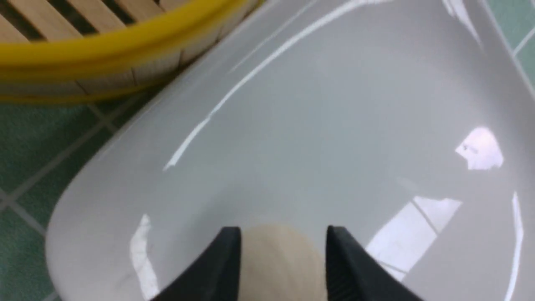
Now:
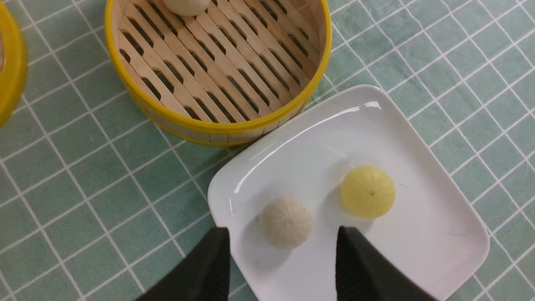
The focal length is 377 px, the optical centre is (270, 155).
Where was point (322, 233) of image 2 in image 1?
hidden
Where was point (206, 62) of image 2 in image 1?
out of view
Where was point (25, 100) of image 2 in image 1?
out of view
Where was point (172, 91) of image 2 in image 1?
out of view
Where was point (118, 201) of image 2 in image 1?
out of view
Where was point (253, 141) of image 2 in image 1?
[158, 84]
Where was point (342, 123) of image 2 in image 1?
[359, 23]
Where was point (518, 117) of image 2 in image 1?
out of view
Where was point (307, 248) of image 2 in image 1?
out of view
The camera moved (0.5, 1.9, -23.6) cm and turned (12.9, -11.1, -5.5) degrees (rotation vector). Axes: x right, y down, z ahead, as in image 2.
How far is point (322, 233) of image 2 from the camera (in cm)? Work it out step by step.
In image 1: hidden, so can't triangulate
Depth ≈ 39.7 cm
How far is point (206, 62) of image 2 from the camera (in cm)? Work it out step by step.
In image 1: out of view, so can't triangulate
Depth ≈ 40.2 cm
